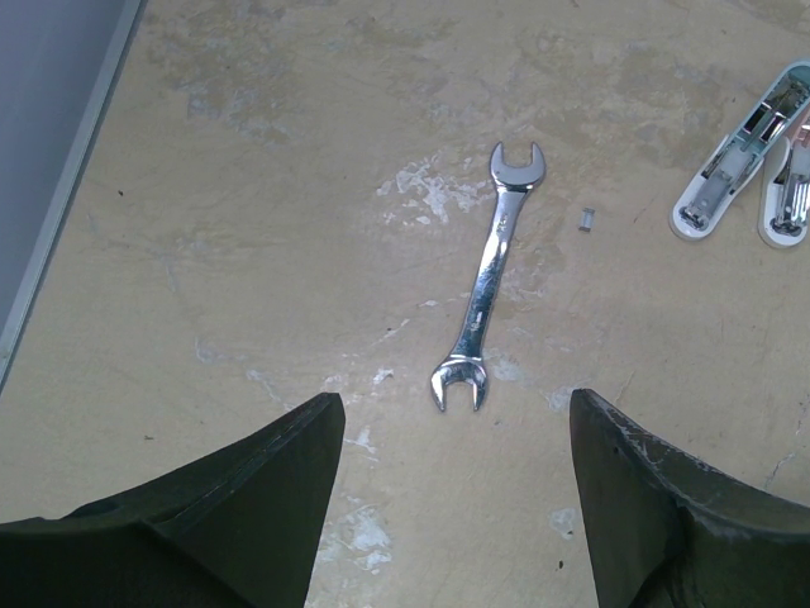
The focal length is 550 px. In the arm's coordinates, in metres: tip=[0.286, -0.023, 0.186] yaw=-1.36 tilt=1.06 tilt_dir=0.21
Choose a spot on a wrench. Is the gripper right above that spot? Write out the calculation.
Wrench: at (515, 180)
Going straight down, the gripper lands at: (468, 418)
Gap right in the picture ≈ 0.027 m
Gap up in the picture ≈ 0.146 m
Picture right, in the arm's axes = (cos(yaw), sin(yaw)) = (cos(-1.36), sin(-1.36)) = (0.209, -0.978)
Picture up, in the arm's axes = (-sin(yaw), cos(yaw)) = (0.978, 0.209)
Move = gap right · picture right + gap up · picture up = 0.027 · (0.209, -0.978) + 0.146 · (0.978, 0.209) = (0.148, 0.004) m
Target = tip + move = (0.286, -0.023) + (0.148, 0.004) = (0.434, -0.019) m
Distance to move = √(0.148² + 0.004²) = 0.148 m
Lined up (within 0.02 m)? 0.148 ≥ 0.02, so no
